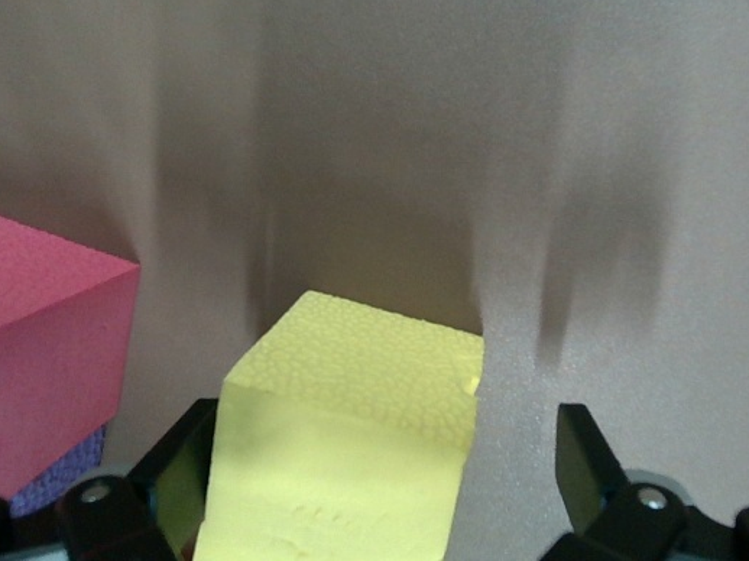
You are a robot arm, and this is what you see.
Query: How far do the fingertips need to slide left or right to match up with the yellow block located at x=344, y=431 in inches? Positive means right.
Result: -0.3
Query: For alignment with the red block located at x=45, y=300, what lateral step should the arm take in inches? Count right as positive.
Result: -3.7
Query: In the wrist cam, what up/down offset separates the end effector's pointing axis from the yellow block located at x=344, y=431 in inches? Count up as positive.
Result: 0.8
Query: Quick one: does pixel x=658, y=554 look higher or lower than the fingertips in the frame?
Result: lower
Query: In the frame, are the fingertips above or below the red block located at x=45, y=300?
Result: below
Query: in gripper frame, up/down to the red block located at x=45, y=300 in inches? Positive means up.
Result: 1.6
